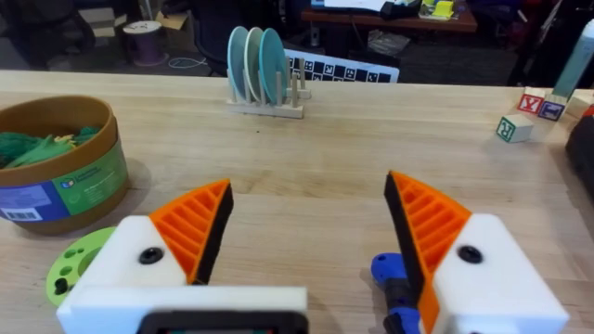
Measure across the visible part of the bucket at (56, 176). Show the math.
Physical size ≈ 15.7 cm
Opposite edges: (64, 96), (64, 232)
Size in pixels = 232 − 96 = 136 px
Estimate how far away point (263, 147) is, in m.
0.481
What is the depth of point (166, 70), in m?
2.788
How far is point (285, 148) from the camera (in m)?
0.479
